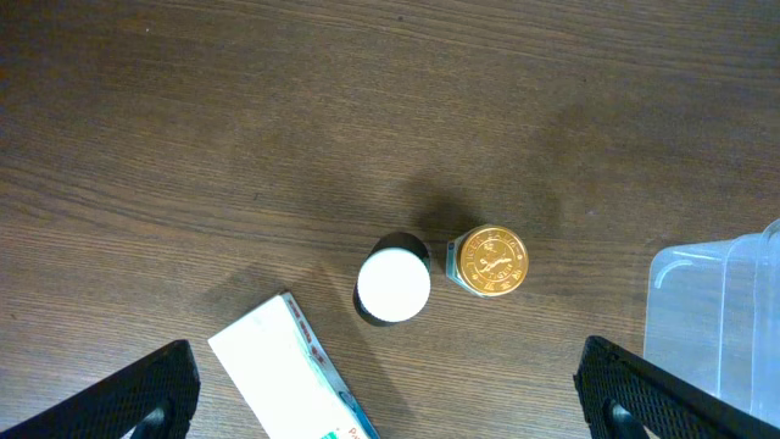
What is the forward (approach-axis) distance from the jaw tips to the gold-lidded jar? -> Approx. 120 mm.
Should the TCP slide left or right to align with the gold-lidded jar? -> For the gold-lidded jar, it's right.
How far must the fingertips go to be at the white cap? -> My estimate: 68 mm.
